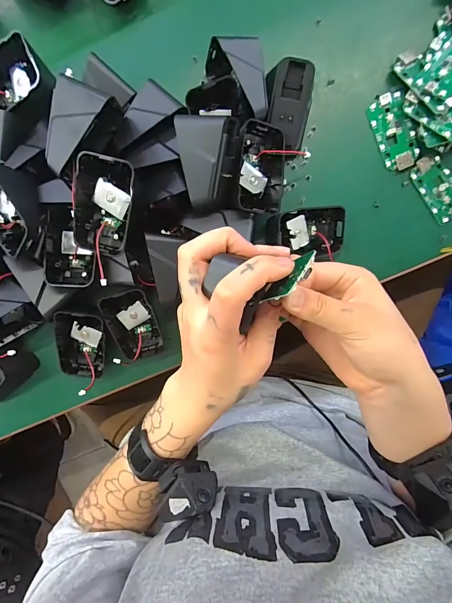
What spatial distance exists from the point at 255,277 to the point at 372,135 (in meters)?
0.225

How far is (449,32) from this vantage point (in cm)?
29.6

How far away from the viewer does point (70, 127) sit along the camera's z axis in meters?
0.235

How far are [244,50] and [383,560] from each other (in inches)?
14.62

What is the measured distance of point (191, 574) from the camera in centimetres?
20.2

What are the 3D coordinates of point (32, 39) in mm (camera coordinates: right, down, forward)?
(-178, -239, 315)

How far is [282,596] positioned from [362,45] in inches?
17.29

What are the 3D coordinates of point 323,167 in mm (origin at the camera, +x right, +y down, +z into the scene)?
(90, -122, 314)

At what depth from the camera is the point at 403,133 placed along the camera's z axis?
308 mm

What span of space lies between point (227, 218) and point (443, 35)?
0.780 feet

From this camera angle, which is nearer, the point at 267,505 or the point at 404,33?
the point at 267,505

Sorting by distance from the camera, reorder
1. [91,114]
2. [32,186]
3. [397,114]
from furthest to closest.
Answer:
[397,114], [32,186], [91,114]

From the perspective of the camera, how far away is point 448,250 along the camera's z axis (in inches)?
12.51

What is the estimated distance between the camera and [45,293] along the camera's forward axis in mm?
286

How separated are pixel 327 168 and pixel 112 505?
368 millimetres

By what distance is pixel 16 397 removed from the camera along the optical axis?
33.1 centimetres

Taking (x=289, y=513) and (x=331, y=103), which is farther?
(x=331, y=103)

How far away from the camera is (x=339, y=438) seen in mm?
355

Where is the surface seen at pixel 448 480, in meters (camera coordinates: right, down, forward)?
(0.152, 0.124, 0.218)

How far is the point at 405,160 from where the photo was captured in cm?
31.0

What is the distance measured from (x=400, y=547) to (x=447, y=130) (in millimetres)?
322

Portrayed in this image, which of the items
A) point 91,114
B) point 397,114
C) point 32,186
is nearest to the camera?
point 91,114

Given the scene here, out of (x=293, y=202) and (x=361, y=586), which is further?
(x=293, y=202)
